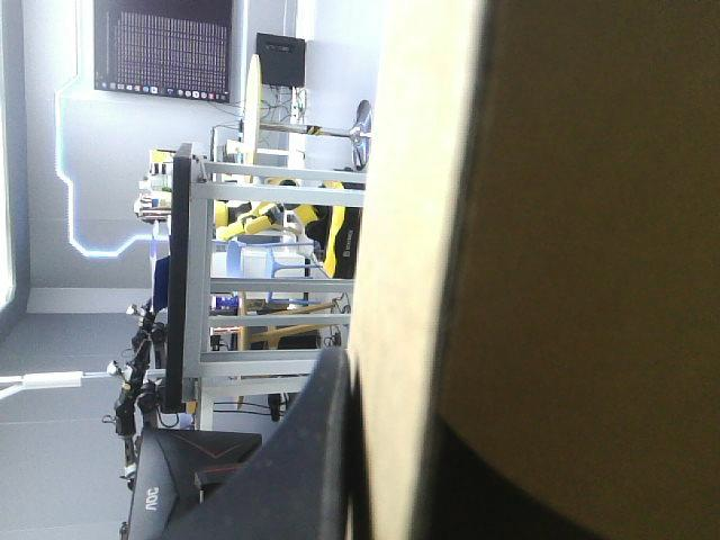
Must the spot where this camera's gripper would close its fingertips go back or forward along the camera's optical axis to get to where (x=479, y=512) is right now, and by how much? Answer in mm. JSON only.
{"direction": "back", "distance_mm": 58}

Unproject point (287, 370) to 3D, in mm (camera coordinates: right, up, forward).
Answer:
(-247, -466, 2020)

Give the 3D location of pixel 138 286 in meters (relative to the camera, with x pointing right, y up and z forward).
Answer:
(-2.607, -0.531, 6.737)

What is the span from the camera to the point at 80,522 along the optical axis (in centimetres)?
368.1

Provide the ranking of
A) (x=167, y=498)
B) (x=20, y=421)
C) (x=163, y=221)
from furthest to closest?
(x=20, y=421) > (x=163, y=221) > (x=167, y=498)

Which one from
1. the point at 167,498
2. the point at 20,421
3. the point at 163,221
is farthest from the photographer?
the point at 20,421

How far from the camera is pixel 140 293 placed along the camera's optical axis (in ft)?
22.017

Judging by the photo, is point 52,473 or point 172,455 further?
point 52,473

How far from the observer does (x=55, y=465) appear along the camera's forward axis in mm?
4160

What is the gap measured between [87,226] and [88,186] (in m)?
0.471

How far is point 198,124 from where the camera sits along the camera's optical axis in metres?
6.352

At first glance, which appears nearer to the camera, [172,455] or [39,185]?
[172,455]

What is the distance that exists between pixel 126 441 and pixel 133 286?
5.033 m

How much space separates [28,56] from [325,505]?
6.867 meters

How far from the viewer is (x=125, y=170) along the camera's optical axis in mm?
6299

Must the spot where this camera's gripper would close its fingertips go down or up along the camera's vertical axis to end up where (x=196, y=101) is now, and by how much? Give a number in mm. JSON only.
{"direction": "up", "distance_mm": 1611}

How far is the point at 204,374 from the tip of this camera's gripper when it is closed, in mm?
1953

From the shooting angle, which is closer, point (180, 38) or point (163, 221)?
point (163, 221)

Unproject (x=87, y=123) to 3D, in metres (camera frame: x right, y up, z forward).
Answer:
(-2.890, 1.287, 6.052)

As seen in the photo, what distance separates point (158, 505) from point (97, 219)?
216.45 inches

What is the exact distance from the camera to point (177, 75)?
20.102 ft

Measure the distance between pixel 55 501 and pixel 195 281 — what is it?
2.971 metres

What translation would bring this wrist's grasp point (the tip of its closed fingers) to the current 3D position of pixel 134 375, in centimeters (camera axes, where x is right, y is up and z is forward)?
(-83.1, -46.8, 198.4)

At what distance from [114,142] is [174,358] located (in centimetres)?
499.7

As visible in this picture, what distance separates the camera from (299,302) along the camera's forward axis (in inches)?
188.21

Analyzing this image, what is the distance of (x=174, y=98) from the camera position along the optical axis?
20.364 ft

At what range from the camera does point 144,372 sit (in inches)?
84.45
